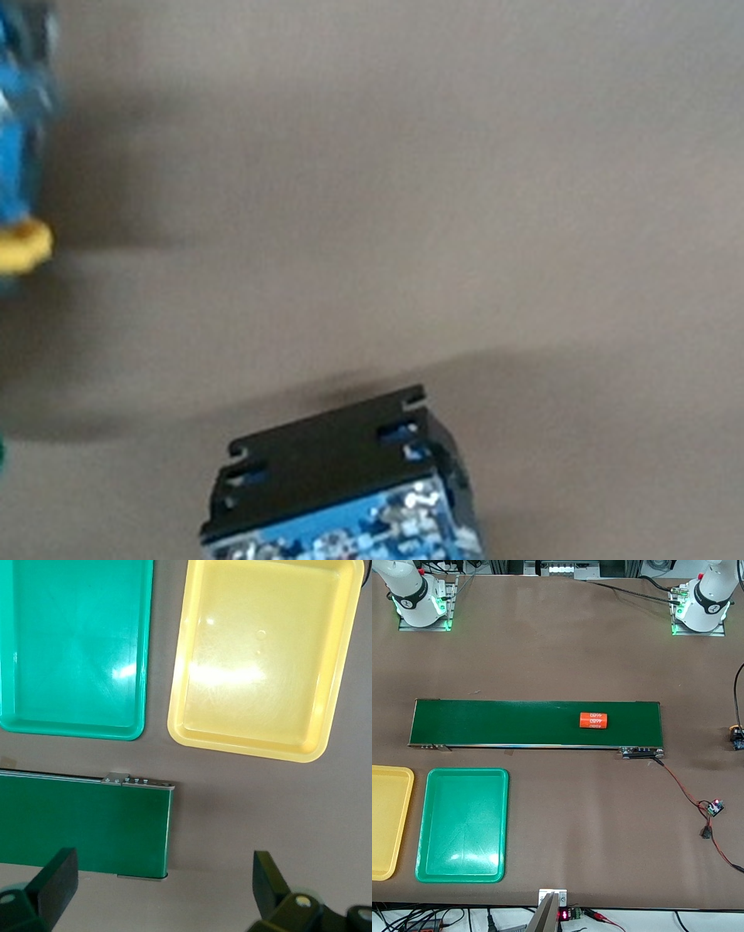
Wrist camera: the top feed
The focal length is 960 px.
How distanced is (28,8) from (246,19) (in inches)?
1.26

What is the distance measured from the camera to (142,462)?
6.88 inches

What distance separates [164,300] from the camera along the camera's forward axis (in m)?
0.166

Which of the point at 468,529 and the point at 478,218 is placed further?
the point at 478,218

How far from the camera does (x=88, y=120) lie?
0.515 ft

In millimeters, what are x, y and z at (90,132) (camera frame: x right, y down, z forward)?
(-45, -24, 158)

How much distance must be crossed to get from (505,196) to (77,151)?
70 mm

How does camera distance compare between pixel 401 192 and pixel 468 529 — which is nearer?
pixel 468 529

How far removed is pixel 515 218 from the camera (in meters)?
0.162

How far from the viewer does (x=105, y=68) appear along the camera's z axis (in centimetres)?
15.4

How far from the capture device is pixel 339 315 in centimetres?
16.7

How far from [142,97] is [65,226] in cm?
2.5

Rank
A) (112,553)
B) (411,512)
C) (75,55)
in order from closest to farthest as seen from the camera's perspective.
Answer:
1. (411,512)
2. (75,55)
3. (112,553)

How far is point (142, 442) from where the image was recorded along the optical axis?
17.4cm

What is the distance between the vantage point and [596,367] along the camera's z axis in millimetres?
170

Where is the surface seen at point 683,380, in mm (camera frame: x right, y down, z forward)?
(57, 18, 171)

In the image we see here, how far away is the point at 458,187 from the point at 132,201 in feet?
0.177

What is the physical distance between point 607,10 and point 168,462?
108 mm

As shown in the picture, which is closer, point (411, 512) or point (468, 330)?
point (411, 512)

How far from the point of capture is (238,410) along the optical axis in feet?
0.564

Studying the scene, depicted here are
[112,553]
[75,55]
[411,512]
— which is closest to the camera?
[411,512]

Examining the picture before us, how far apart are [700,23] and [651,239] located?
0.037 meters

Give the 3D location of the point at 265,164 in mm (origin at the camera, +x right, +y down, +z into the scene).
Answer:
(-17, -19, 159)
